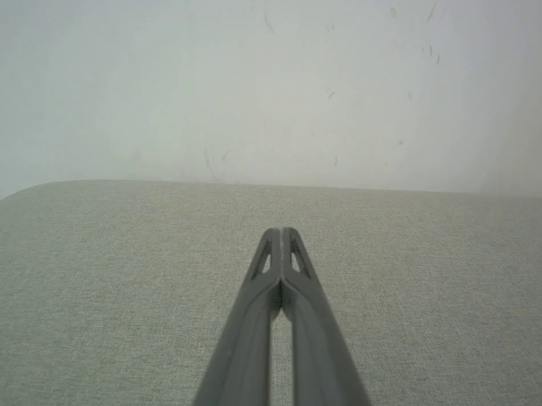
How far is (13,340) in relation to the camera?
223mm

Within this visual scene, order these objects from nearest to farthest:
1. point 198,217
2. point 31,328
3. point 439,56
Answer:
point 31,328
point 198,217
point 439,56

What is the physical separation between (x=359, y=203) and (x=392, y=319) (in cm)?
17.1

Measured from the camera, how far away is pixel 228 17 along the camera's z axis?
1.501 feet

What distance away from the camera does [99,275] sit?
278 mm

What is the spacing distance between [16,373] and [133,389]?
9.0cm

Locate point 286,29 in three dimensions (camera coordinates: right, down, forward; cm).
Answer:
(2.5, -29.3, 46.1)

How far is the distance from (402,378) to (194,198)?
0.313 metres

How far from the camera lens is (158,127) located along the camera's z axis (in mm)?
565

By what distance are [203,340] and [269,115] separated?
42.7 centimetres

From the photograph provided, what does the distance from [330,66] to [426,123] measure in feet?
0.736

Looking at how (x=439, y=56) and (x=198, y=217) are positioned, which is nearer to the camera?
(x=198, y=217)

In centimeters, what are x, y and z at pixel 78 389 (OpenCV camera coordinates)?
(-12.9, 12.5, 19.1)

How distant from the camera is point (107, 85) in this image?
52.5 cm

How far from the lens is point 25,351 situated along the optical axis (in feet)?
0.706

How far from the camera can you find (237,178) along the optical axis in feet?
2.024

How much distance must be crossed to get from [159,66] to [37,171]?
1.256ft

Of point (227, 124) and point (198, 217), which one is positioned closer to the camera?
point (198, 217)

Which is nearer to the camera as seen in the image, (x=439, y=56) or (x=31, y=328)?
(x=31, y=328)

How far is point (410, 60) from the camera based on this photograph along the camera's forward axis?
0.472 meters

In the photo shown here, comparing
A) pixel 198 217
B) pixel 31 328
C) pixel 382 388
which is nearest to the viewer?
pixel 382 388

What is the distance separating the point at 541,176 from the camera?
1.888 ft

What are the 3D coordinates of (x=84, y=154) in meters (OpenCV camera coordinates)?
(-0.392, -0.102, 0.605)
